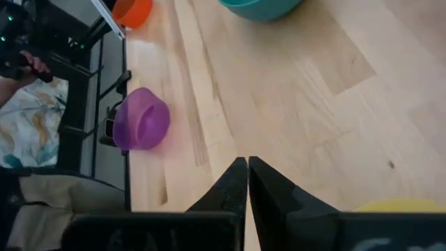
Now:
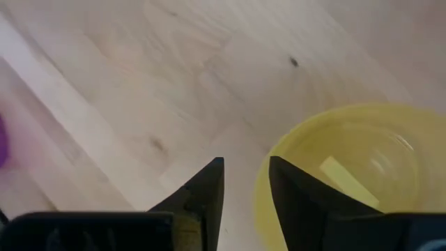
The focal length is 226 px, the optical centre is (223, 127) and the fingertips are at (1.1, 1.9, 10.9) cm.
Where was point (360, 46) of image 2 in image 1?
out of view
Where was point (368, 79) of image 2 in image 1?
out of view
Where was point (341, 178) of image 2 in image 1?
out of view
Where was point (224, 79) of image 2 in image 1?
[333, 157]
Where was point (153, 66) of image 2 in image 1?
[286, 129]
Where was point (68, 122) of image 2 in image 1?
[210, 140]
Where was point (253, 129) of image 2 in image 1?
[343, 197]
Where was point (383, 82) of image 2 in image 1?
out of view
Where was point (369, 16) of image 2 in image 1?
out of view
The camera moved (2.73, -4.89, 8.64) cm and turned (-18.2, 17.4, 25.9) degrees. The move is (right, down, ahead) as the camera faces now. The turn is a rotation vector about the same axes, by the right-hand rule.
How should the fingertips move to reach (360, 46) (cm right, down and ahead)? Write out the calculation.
Same point in image 1: out of view, so can't triangulate
Estimated depth ≈ 13.6 cm
Right of the camera = (x - centre x) · depth / focal length = (360 - 223) · 13.6 / 226 = 8.2 cm
Down from the camera = (y - centre y) · depth / focal length = (46 - 127) · 13.6 / 226 = -4.9 cm
Offset = (right, down, depth) - fingertips = (8.2, -4.9, 13.6) - (1.1, 1.9, 10.9) = (7.1, -6.8, 2.7) cm
Would closing now pinch that exact spot? no
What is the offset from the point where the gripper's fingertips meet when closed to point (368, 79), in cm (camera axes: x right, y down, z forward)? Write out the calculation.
Same point in image 1: out of view, so can't triangulate
Estimated depth ≈ 13.8 cm
Right of the camera ≈ 9.0 cm
Down from the camera ≈ -3.0 cm
Offset = (right, down, depth) - fingertips = (9.0, -3.0, 13.8) - (1.1, 1.9, 10.9) = (7.9, -4.9, 2.9) cm
Would closing now pinch that exact spot? no
